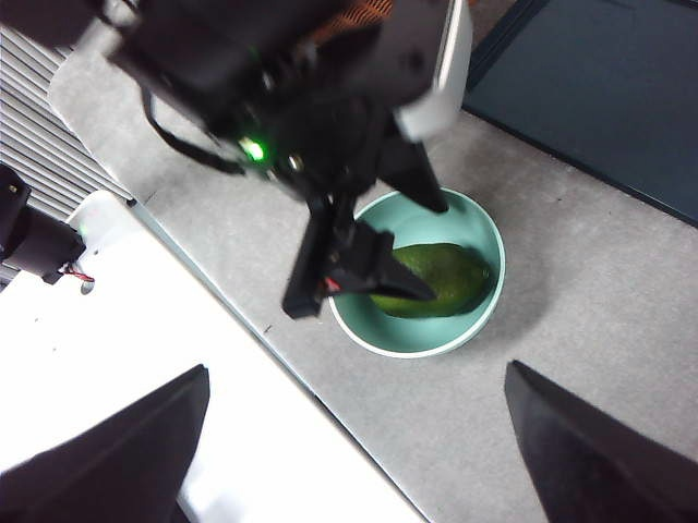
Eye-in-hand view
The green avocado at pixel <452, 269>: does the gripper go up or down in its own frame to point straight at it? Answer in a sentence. In the tool frame, pointing straight at the green avocado at pixel <452, 269> requires the gripper to move down.
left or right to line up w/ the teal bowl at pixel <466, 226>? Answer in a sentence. In the photo, the teal bowl at pixel <466, 226> is found to the right of the gripper.
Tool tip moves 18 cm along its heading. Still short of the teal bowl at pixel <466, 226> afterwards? Yep.
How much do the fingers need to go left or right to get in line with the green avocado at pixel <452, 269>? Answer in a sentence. The lateral offset of the green avocado at pixel <452, 269> from the gripper fingertips is 6.1 cm right.
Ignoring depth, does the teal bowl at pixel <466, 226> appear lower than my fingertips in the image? Nope.
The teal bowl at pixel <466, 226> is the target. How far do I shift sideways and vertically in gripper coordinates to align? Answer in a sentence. The sideways and vertical offset from the gripper's axis to the teal bowl at pixel <466, 226> is 7.5 cm right and 3.0 cm down.
